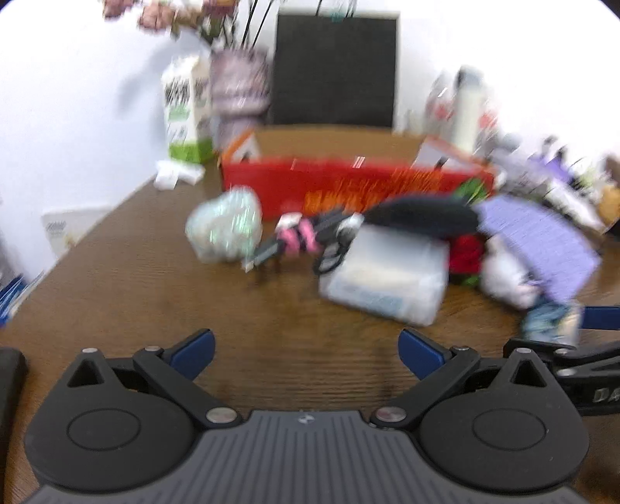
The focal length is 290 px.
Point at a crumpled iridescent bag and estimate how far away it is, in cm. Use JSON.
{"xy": [223, 229], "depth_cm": 22.1}
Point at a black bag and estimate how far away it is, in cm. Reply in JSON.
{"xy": [335, 69], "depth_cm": 48.2}
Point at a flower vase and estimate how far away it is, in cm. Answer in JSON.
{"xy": [240, 93], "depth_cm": 49.6}
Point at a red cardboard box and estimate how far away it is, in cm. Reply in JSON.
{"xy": [357, 182], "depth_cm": 29.4}
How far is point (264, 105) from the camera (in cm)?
53.6
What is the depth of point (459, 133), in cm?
50.7
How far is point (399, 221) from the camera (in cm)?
18.9
